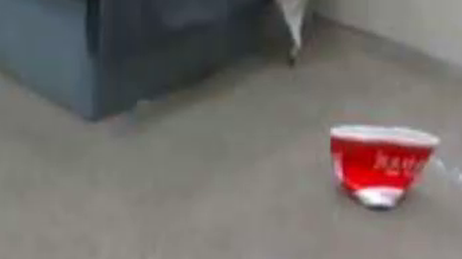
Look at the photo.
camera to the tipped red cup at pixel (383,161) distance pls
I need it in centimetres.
about 94.8 centimetres
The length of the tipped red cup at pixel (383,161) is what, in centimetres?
about 12.9 centimetres
